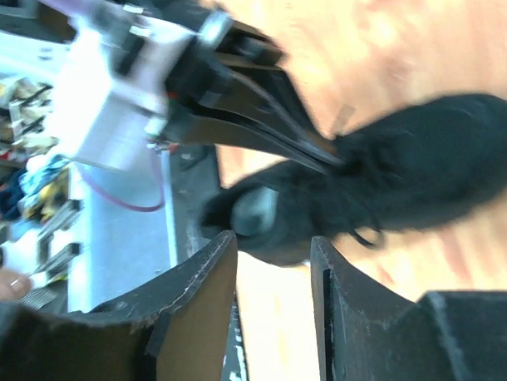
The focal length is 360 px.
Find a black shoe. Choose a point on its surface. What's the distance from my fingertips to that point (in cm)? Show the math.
Where the fingertips would meet: at (272, 240), depth ≈ 14.9 cm
Black shoe: at (433, 157), depth ≈ 24.1 cm
Ahead = object depth - fingertip depth = 24.1 - 14.9 = 9.2 cm
Right of the fingertips ≈ 10.5 cm
Down from the fingertips ≈ -4.4 cm
Distance = √(ahead² + right² + down²) = √(9.2² + 10.5² + (-4.4)²) = 14.6 cm
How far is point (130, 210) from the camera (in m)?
0.683
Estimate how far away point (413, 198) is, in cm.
24.6
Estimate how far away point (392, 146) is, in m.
0.258
